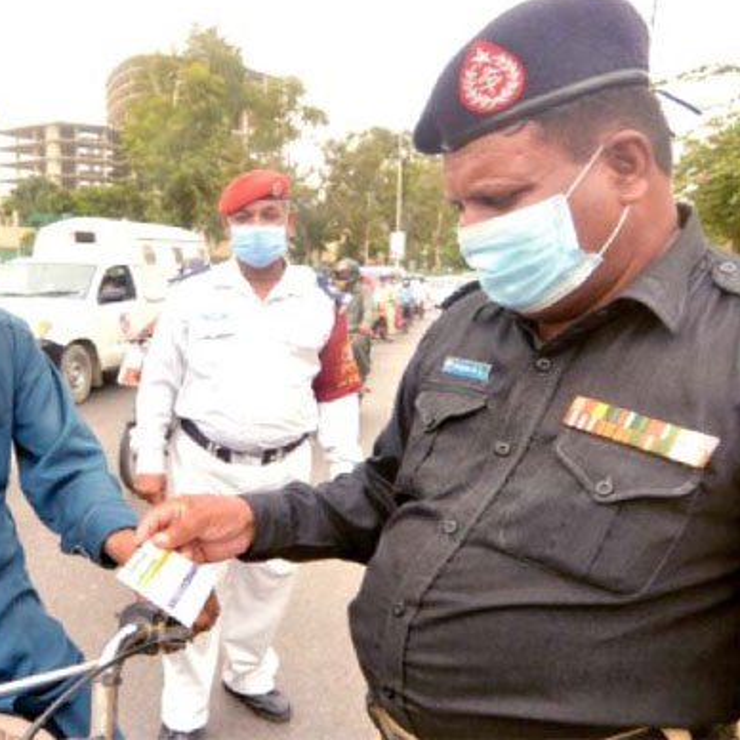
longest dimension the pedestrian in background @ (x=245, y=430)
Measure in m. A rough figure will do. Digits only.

1.7

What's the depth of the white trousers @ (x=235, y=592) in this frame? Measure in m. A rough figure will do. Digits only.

2.7

